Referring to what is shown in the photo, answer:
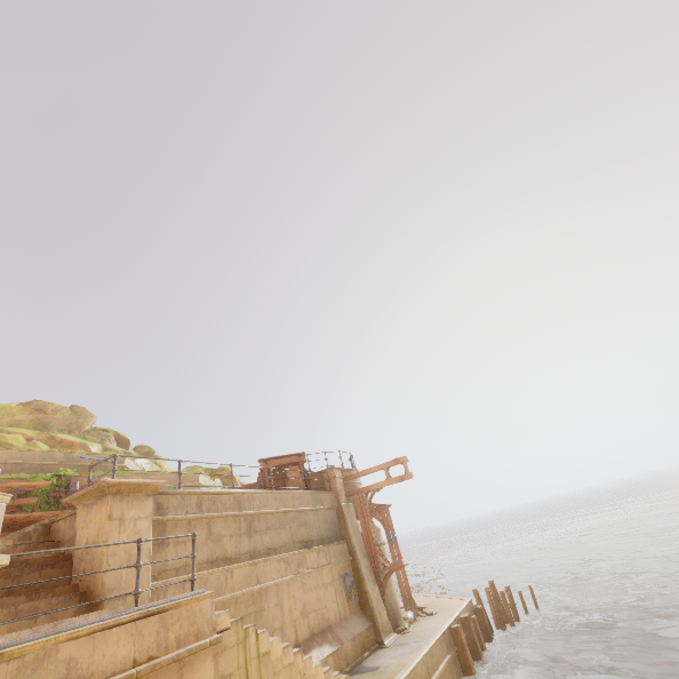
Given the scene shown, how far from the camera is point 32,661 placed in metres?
4.36

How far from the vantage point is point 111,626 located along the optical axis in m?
5.17

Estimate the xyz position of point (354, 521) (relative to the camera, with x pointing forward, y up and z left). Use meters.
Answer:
(17.14, -8.62, -0.68)

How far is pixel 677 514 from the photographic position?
5102cm

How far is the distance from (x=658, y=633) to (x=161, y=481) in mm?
21396

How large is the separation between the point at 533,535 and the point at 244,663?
8362 cm

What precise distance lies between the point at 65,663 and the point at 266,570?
7828 mm

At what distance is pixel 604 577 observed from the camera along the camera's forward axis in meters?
27.5

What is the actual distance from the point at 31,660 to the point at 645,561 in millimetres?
39581

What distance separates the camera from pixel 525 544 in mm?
60786

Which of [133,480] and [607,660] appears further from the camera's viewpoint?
[607,660]

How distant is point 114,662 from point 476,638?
1623 centimetres

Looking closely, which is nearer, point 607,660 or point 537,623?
point 607,660

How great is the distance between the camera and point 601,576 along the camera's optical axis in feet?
91.7

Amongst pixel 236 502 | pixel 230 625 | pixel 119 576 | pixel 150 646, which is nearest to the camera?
pixel 150 646

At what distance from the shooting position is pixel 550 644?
58.2 ft

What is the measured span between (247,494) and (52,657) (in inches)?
322

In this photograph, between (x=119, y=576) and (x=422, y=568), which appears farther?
(x=422, y=568)

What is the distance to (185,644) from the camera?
597cm

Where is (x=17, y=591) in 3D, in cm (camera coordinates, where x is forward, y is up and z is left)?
(689, -486, 617)

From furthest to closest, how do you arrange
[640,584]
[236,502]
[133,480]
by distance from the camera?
[640,584] → [236,502] → [133,480]

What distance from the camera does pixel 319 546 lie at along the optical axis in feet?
47.2

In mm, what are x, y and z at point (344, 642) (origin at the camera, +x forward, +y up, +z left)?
(12757, -10617, -147)
